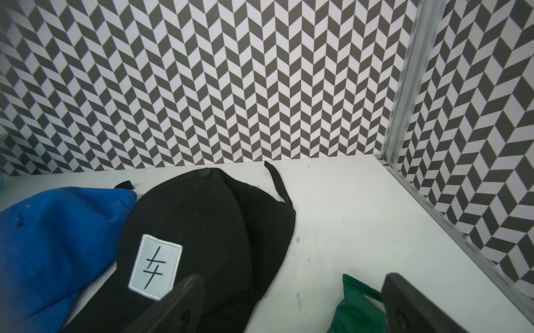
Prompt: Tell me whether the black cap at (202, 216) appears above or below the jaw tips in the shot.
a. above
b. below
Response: a

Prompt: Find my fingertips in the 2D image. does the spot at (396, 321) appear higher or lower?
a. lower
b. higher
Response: a

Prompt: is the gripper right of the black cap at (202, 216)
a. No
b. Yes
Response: b

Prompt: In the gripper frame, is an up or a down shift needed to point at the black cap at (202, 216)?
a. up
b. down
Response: b

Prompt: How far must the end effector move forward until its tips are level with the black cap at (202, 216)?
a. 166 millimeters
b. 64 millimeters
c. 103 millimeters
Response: c

